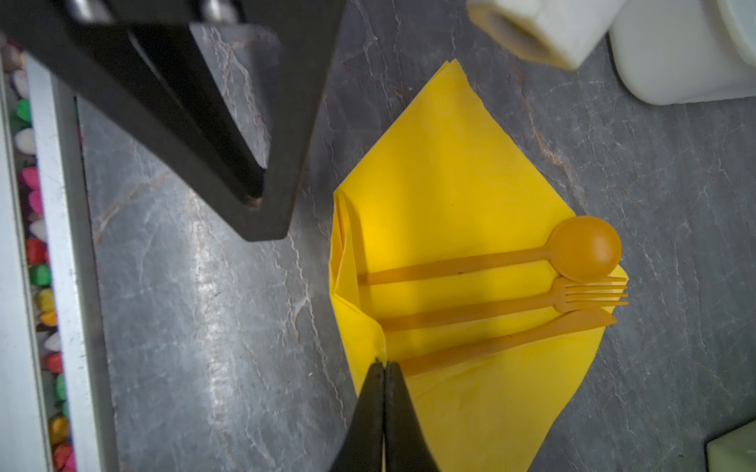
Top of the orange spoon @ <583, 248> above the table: 2.1 cm
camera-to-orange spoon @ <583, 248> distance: 17.0 cm
